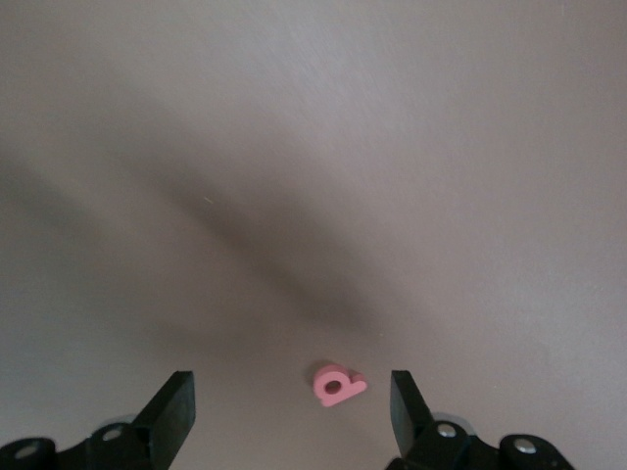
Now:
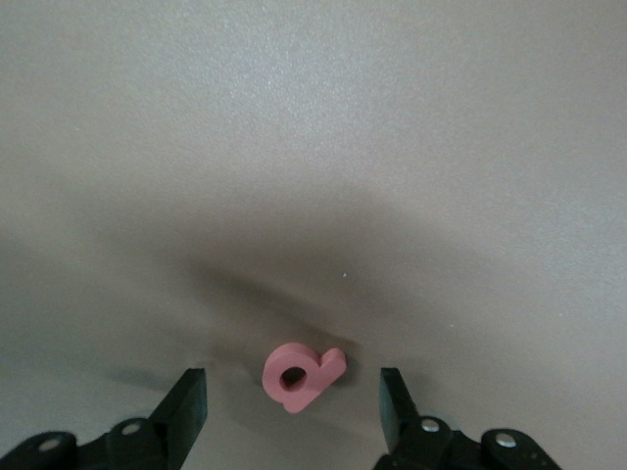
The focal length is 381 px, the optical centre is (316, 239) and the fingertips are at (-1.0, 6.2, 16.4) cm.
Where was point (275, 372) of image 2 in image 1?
[322, 381]
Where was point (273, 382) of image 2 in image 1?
[319, 386]
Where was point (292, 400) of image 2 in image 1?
[328, 399]
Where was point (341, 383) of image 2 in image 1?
[363, 393]
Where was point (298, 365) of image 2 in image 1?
[338, 380]
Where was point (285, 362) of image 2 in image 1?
[329, 377]
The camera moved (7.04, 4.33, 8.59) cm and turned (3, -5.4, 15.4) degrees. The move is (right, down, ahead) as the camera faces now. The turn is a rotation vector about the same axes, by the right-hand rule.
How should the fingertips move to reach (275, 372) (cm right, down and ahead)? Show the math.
Same point in image 1: (322, 381)
Lens distortion: small
Corrected for the turn = (322, 381) rotated by (-3, 5.4, -15.4) degrees = (400, 394)
Parallax in x = 400 − 275 = 125 px
Pixels from centre = 400 − 316 = 84 px
Depth = (focal length × move right − pixels from centre × move ahead) ÷ parallax = (381 × 7.04 − 84 × 8.59) ÷ 125 = (2682.24 − 721.56) ÷ 125 = 1960.68 ÷ 125 = 15.7 cm
Right of the camera = (x − centre x) × depth ÷ focal length = (275 − 316) × 15.7 ÷ 381 = -1.7 cm
Down from the camera = (y − centre y) × depth ÷ focal length = (372 − 239) × 15.7 ÷ 381 = 5.5 cm
Offset = (right, down, depth) − fingertips = (-1.7, 5.5, 15.7) − (-1.0, 6.2, 16.4) = (-0.7, -0.7, -0.7) cm
Would closing now pinch that exact spot? yes
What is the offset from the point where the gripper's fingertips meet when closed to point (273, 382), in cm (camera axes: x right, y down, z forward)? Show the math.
Same point in image 1: (319, 386)
Lens distortion: small
Corrected for the turn = (319, 386) rotated by (-3, 5.4, -15.4) degrees = (398, 400)
Parallax in x = 398 − 273 = 125 px
Pixels from centre = 398 − 316 = 82 px
Depth = (focal length × move right − pixels from centre × move ahead) ÷ parallax = (381 × 7.04 − 82 × 8.59) ÷ 125 = (2682.24 − 704.38) ÷ 125 = 1977.86 ÷ 125 = 15.8 cm
Right of the camera = (x − centre x) × depth ÷ focal length = (273 − 316) × 15.8 ÷ 381 = -1.8 cm
Down from the camera = (y − centre y) × depth ÷ focal length = (382 − 239) × 15.8 ÷ 381 = 5.9 cm
Offset = (right, down, depth) − fingertips = (-1.8, 5.9, 15.8) − (-1.0, 6.2, 16.4) = (-0.8, -0.3, -0.6) cm
Would closing now pinch that exact spot? yes
